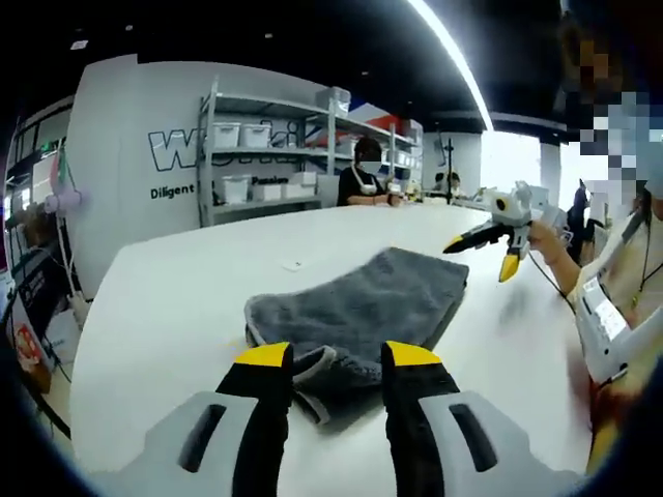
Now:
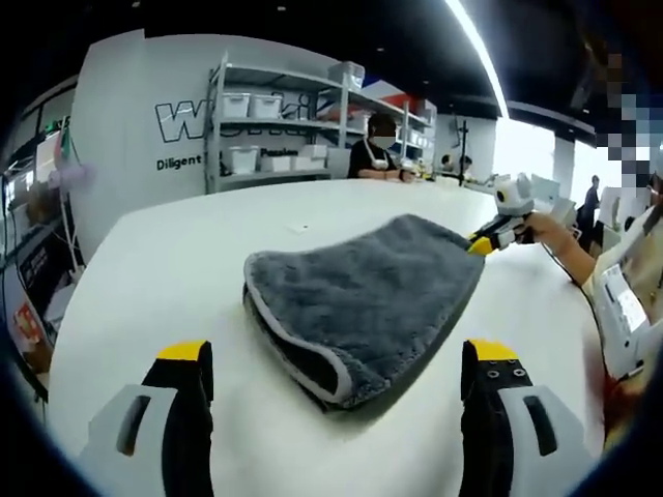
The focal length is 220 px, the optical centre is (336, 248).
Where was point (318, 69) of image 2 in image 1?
[305, 96]
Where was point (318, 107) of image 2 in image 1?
[306, 133]
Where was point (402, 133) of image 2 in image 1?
[389, 154]
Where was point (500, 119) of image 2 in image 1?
[485, 132]
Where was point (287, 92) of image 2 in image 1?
[275, 120]
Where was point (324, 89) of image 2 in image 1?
[312, 115]
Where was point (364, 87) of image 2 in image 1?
[350, 111]
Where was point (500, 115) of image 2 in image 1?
[485, 128]
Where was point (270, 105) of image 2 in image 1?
[260, 134]
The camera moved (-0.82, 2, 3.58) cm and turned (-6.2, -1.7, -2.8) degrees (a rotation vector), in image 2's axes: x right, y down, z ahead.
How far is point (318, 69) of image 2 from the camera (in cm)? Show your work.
Same point in image 1: (305, 96)
Lens distortion: too large to triangulate
Depth by eye ≈ 243.9 cm
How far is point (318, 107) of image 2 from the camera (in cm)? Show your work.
Same point in image 1: (306, 133)
Lens distortion: too large to triangulate
Depth by eye ≈ 268.6 cm
